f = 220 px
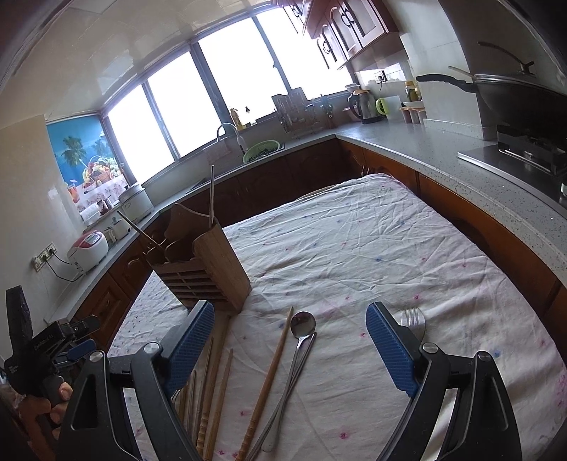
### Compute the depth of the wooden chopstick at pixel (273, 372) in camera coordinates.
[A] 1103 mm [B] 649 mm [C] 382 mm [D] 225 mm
D

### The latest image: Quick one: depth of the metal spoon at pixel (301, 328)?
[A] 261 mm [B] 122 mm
A

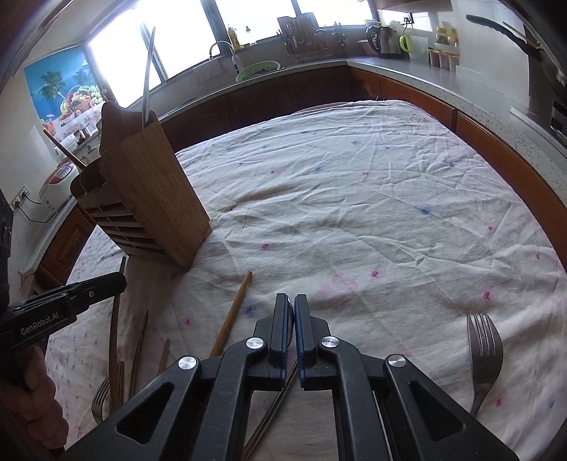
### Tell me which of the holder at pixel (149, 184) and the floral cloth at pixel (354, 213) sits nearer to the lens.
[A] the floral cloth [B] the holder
B

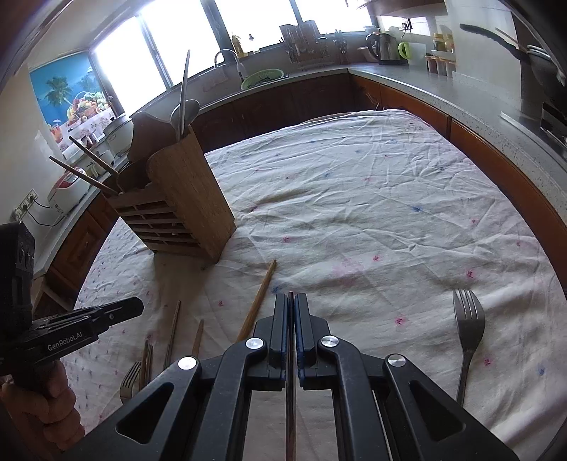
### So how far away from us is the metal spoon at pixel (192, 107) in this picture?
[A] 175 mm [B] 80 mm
A

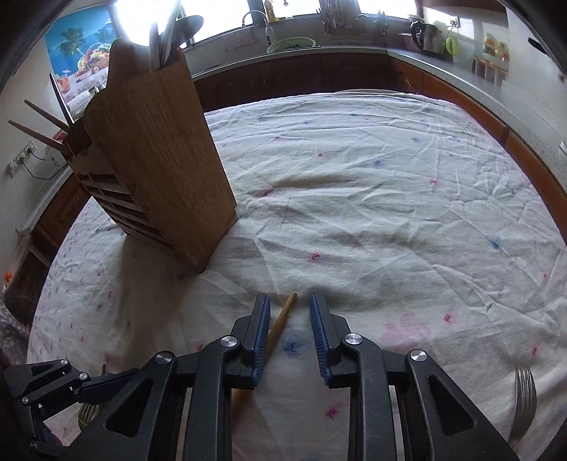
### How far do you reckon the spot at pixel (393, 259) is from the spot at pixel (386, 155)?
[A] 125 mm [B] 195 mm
A

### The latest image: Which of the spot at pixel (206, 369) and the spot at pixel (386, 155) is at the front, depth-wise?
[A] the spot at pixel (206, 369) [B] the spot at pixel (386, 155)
A

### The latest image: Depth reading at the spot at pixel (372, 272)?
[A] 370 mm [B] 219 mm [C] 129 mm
C

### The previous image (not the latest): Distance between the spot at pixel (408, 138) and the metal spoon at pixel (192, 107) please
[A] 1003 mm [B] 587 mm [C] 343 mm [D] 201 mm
C

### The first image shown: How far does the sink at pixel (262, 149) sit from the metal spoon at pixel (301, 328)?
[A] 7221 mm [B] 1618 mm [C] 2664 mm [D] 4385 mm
B

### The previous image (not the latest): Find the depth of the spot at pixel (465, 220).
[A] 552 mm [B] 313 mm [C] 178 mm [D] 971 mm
C

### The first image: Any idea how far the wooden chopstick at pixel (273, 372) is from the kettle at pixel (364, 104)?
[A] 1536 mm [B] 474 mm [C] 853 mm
A

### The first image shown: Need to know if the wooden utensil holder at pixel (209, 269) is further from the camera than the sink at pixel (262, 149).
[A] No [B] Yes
A

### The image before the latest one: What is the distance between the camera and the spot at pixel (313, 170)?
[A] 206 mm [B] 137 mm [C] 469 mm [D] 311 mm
D

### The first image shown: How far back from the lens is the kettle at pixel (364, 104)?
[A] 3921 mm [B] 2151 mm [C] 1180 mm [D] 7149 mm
C

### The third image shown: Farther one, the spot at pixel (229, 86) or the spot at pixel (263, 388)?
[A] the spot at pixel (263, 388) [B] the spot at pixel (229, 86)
B

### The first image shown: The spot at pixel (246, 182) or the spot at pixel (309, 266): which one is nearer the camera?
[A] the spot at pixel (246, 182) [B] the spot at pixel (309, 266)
B

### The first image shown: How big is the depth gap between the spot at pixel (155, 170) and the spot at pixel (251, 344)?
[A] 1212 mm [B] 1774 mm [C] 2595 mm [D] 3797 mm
B

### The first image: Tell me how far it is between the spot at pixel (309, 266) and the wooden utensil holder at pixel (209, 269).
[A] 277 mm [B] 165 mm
B

